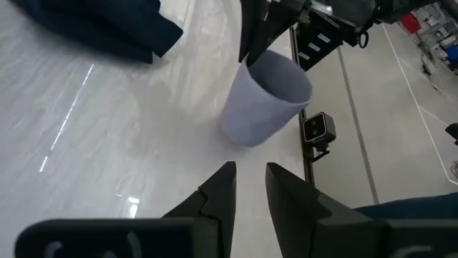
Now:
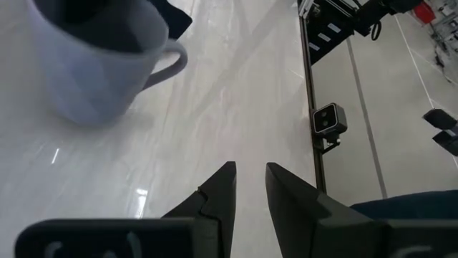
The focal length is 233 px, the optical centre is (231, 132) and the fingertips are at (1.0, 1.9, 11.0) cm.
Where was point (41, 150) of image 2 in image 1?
[29, 159]
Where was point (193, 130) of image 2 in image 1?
[185, 137]
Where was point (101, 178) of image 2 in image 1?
[91, 186]
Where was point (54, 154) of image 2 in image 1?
[42, 163]
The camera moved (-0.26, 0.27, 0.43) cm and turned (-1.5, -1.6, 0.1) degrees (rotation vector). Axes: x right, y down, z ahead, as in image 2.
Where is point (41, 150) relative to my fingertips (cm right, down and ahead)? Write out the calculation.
Same point in image 1: (29, 159)
Lens distortion: small
Without the rotation = (29, 159) rotated by (1.5, 1.6, -0.1) degrees = (41, 153)
Shift in y = 153 - 150 = 3 px, too small to triangulate
Depth by eye: about 21.4 cm
Right of the camera: about -17.8 cm
Down from the camera: about 1.7 cm
From the fingertips = (right, down, depth) - fingertips = (-17.8, 1.7, 21.4) - (1.0, 1.9, 11.0) = (-18.8, -0.2, 10.4) cm
Between the fingers? no
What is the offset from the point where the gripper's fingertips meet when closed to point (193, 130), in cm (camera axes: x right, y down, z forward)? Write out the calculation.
Same point in image 1: (185, 137)
Lens distortion: small
Without the rotation = (185, 137) rotated by (1.5, 1.6, -0.1) degrees = (192, 131)
Shift in x = 192 - 193 = -1 px, too small to triangulate
Depth by eye: about 30.2 cm
Right of the camera = (x - centre x) * depth / focal length = (193 - 231) * 30.2 / 233 = -4.9 cm
Down from the camera = (y - centre y) * depth / focal length = (130 - 132) * 30.2 / 233 = -0.3 cm
From the fingertips = (right, down, depth) - fingertips = (-4.9, -0.3, 30.2) - (1.0, 1.9, 11.0) = (-5.9, -2.2, 19.2) cm
Between the fingers? no
